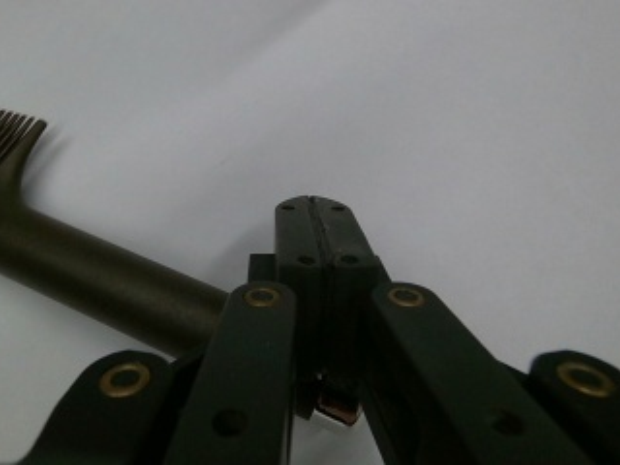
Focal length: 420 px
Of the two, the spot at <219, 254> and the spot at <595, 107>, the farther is the spot at <595, 107>.
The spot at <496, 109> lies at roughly 0.142 metres from the camera.
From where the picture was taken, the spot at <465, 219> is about 0.126 metres away.
